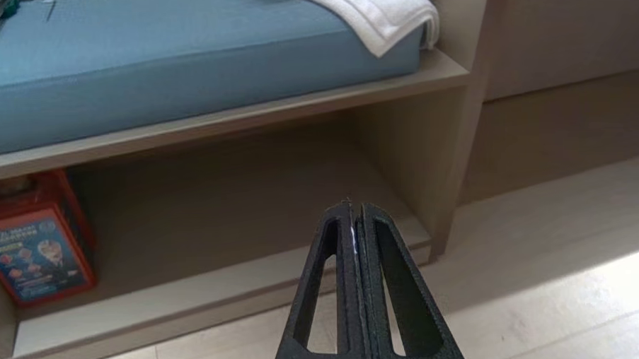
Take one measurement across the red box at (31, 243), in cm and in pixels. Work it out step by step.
Actual size ~ 19.6 cm
Opposite edges: (9, 196), (57, 298)
Size in the image = sqrt((57 - 9)**2 + (298 - 196)**2) = 113 px
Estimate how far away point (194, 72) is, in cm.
56.8
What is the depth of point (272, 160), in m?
1.100
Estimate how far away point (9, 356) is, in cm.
74.5
